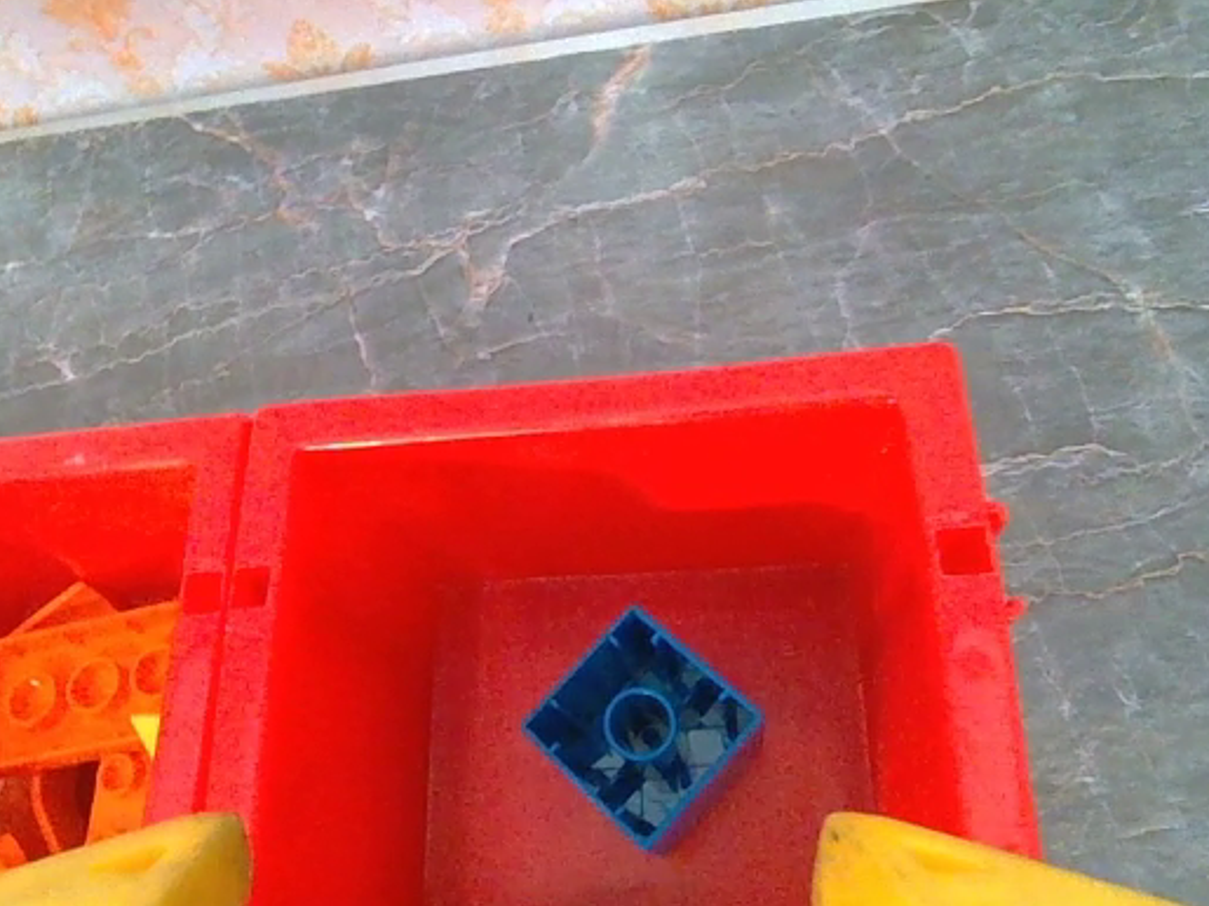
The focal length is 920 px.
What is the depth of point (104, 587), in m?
0.23
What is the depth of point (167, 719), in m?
0.15
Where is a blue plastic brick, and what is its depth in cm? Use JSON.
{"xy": [644, 726], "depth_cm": 17.9}
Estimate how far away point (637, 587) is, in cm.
21.7
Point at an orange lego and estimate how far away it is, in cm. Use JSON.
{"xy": [55, 695], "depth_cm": 20.9}
